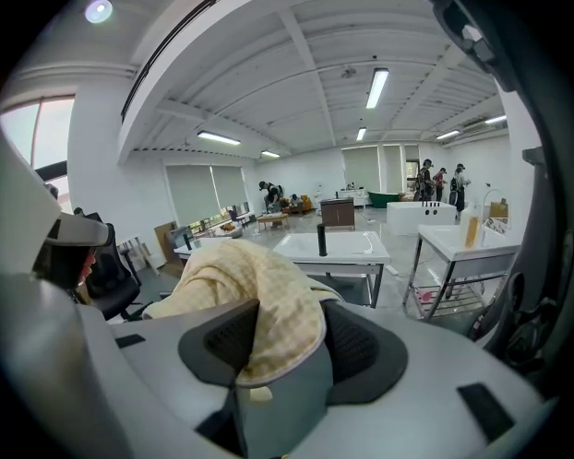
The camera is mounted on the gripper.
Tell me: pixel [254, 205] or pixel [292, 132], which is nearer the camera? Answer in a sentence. Pixel [292, 132] is closer.
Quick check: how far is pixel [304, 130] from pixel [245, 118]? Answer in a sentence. My estimate is 1.89 metres.
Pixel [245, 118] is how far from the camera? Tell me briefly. Roughly 2.52 metres from the viewpoint.
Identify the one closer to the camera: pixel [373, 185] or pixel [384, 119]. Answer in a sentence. Pixel [384, 119] is closer.
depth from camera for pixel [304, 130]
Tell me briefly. About 3.65 metres from the camera.
